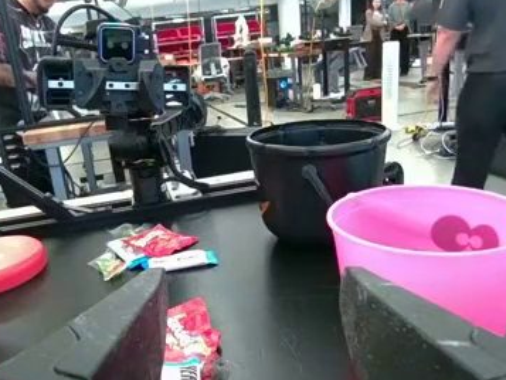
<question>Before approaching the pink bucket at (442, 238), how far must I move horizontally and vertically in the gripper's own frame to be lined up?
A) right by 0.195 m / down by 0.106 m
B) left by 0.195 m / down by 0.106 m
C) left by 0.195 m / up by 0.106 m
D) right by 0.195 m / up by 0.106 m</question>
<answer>A</answer>
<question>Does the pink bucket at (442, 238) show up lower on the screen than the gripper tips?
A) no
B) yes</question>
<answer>A</answer>
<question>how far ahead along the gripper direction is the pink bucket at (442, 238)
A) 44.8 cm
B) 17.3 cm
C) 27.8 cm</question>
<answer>C</answer>
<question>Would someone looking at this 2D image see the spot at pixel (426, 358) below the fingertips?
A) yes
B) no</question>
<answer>A</answer>
